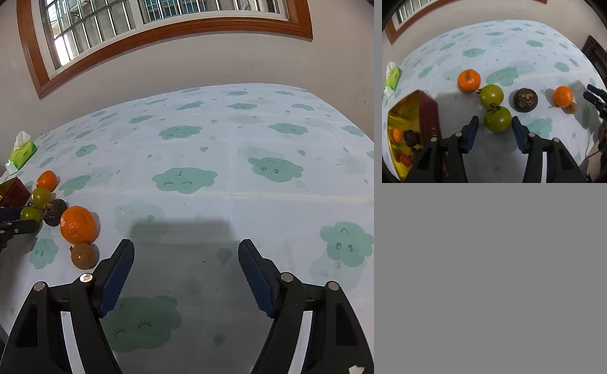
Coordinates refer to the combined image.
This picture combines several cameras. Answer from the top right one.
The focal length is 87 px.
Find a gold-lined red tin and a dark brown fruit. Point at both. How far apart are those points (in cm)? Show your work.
Gold-lined red tin: at (427, 107), depth ~ 10.7 cm
Dark brown fruit: at (526, 100), depth ~ 11.8 cm
Offset across the image ~ 15.3 cm
Depth offset = 11.8 - 10.7 = 1.1 cm
Total distance = sqrt(offset across the image**2 + depth offset**2) = sqrt(15.3**2 + 1.1**2) = 15.3 cm
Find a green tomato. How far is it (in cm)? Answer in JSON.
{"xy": [497, 121], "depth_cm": 10.0}
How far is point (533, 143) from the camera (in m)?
0.061
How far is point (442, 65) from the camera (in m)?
0.197
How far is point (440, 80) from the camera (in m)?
0.171
